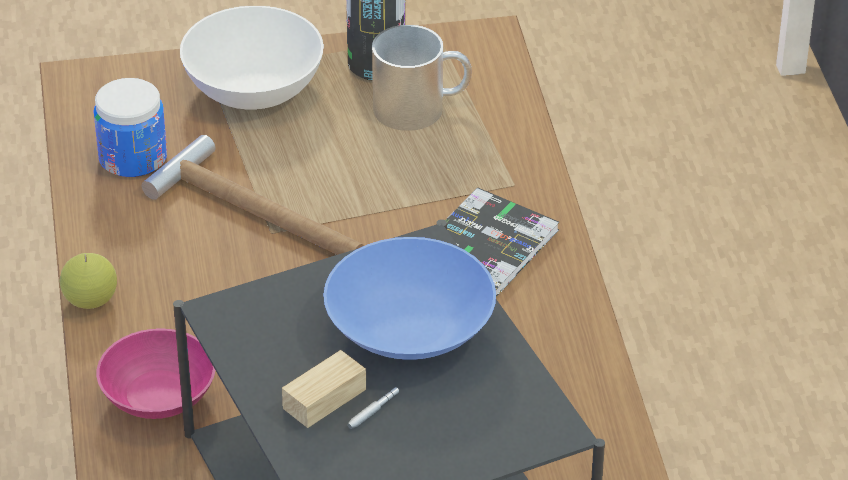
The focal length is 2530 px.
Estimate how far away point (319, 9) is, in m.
4.76
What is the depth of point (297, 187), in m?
3.10
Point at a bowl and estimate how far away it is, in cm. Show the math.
Location: (252, 55)
Endpoints: (181, 57), (321, 57)
Apparent size = 321 - 181 = 140 px
True size: about 17.8 cm
Depth = focal length * true size / apparent size = 2530 * 17.8 / 140 = 321.7 cm
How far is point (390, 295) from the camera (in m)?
2.65
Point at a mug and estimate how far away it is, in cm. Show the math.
Location: (411, 77)
Endpoints: (422, 27), (422, 128)
Apparent size = 128 - 27 = 101 px
True size: about 12.7 cm
Depth = focal length * true size / apparent size = 2530 * 12.7 / 101 = 318.1 cm
